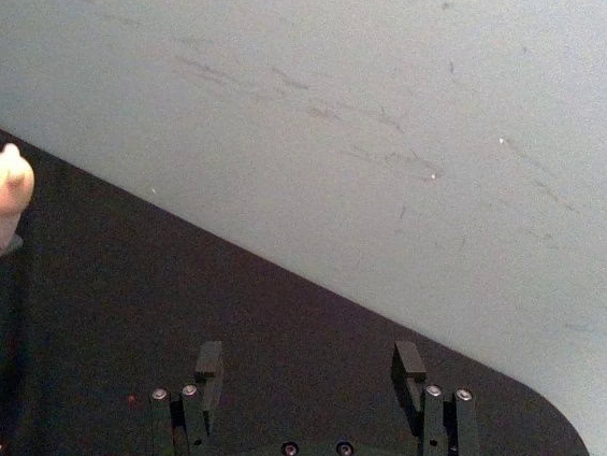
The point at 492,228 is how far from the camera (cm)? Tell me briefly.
39.0 centimetres from the camera.
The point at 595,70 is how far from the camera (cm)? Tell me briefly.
32.7 centimetres from the camera.
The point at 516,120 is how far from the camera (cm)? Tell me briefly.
35.3 centimetres from the camera.
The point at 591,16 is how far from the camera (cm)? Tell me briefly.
31.5 centimetres from the camera.
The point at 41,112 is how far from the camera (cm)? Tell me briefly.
46.2 centimetres from the camera.
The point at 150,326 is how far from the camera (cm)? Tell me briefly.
31.5 centimetres from the camera.
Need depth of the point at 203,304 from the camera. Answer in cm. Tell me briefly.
I'd estimate 35.5 centimetres.
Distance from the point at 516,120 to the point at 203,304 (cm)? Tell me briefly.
Roughly 30.2 centimetres in a straight line.
